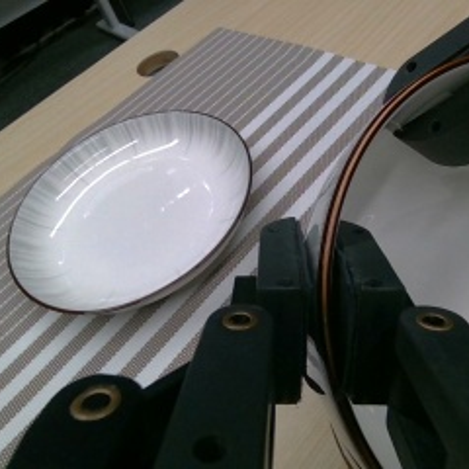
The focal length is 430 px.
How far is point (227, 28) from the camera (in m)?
0.48
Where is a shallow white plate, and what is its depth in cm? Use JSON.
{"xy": [127, 219], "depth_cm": 32.0}
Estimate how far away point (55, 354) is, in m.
0.27
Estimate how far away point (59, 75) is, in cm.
185.7
